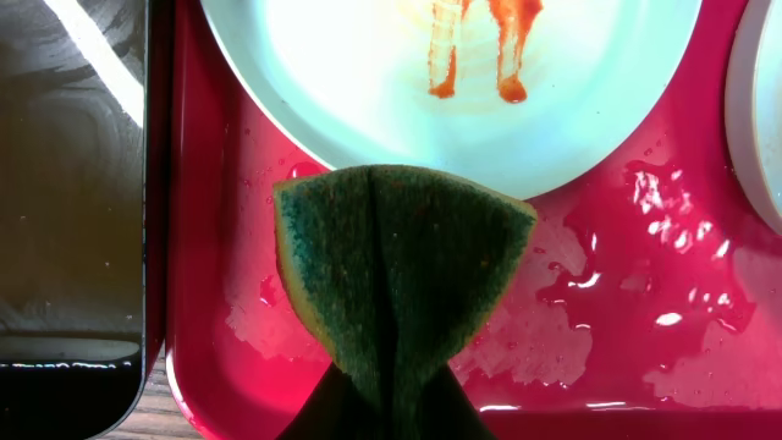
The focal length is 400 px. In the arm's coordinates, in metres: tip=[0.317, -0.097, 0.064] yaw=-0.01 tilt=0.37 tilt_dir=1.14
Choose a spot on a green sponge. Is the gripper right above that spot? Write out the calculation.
Green sponge: at (397, 269)
Where the gripper would land: (362, 282)
Gap right in the image ~ -0.002 m
Gap up in the image ~ 0.028 m
Image right, in the arm's axes = (cos(yaw), sin(yaw)) = (cos(-0.01), sin(-0.01)) = (1.000, -0.010)
Image up, in the arm's axes = (-sin(yaw), cos(yaw)) = (0.010, 1.000)
Move = gap right * image right + gap up * image up = -0.002 * (1.000, -0.010) + 0.028 * (0.010, 1.000) = (-0.002, 0.028) m
Target = tip + move = (0.317, -0.097) + (-0.002, 0.028) = (0.315, -0.069) m
Distance to move = sqrt((-0.002)**2 + 0.028**2) = 0.028 m
Lined up (within 0.02 m)? 0.028 >= 0.02, so no
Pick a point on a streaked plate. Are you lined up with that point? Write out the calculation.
Streaked plate: at (452, 73)
Where the gripper would land: (362, 282)
Gap right in the image ~ 0.035 m
Gap up in the image ~ 0.084 m
Image right, in the arm's axes = (cos(yaw), sin(yaw)) = (cos(-0.01), sin(-0.01)) = (1.000, -0.010)
Image up, in the arm's axes = (-sin(yaw), cos(yaw)) = (0.010, 1.000)
Move = gap right * image right + gap up * image up = 0.035 * (1.000, -0.010) + 0.084 * (0.010, 1.000) = (0.036, 0.084) m
Target = tip + move = (0.317, -0.097) + (0.036, 0.084) = (0.353, -0.013) m
Distance to move = sqrt(0.036**2 + 0.084**2) = 0.091 m
Lined up (within 0.02 m)? 0.091 >= 0.02, so no
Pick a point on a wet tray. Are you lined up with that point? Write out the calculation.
Wet tray: at (611, 304)
Where the gripper would land: (362, 282)
Gap right in the image ~ 0.113 m
Gap up in the image ~ -0.014 m
Image right, in the arm's axes = (cos(yaw), sin(yaw)) = (cos(-0.01), sin(-0.01)) = (1.000, -0.010)
Image up, in the arm's axes = (-sin(yaw), cos(yaw)) = (0.010, 1.000)
Move = gap right * image right + gap up * image up = 0.113 * (1.000, -0.010) + (-0.014) * (0.010, 1.000) = (0.113, -0.015) m
Target = tip + move = (0.317, -0.097) + (0.113, -0.015) = (0.430, -0.112) m
Distance to move = sqrt(0.113**2 + (-0.015)**2) = 0.114 m
Lined up (within 0.02 m)? 0.114 >= 0.02, so no
